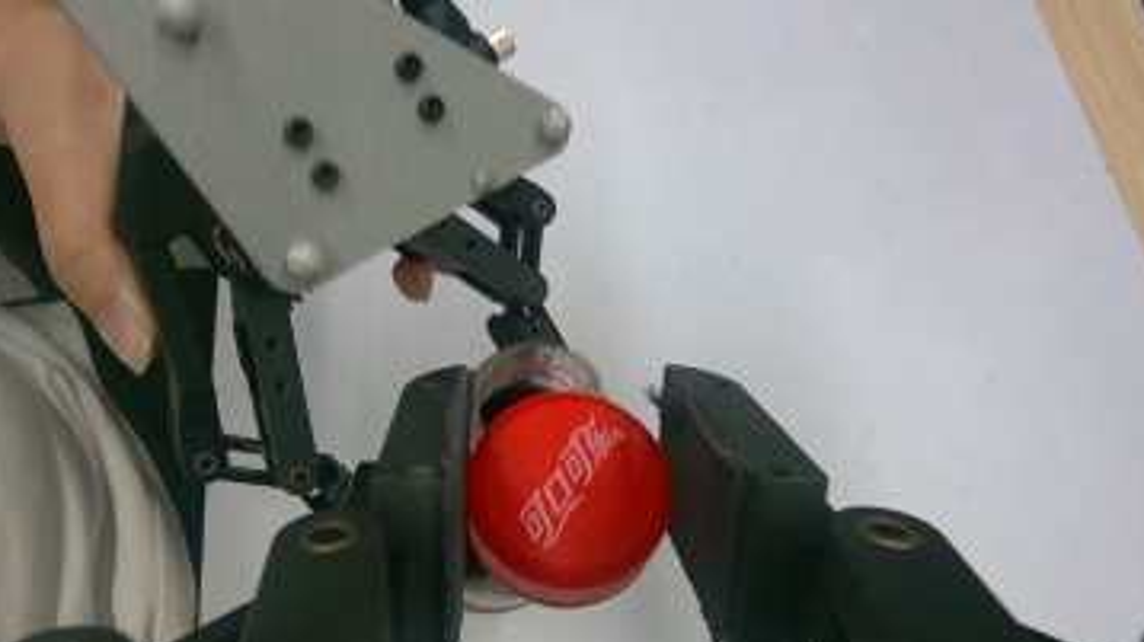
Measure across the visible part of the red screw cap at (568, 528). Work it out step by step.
True size ≈ 2.8 cm
Edge pixels: (568, 394), (568, 605)
Size in pixels = 605 - 394 = 211 px
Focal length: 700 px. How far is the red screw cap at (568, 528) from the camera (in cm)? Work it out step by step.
Distance from the camera = focal length * true size / size in pixels = 700 * 2.8 / 211 = 9.3 cm
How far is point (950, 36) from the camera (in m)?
0.42
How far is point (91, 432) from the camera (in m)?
0.36
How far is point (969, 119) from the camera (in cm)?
39.8
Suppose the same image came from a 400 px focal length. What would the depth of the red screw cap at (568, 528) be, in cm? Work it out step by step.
Distance from the camera = focal length * true size / size in pixels = 400 * 2.8 / 211 = 5.3 cm
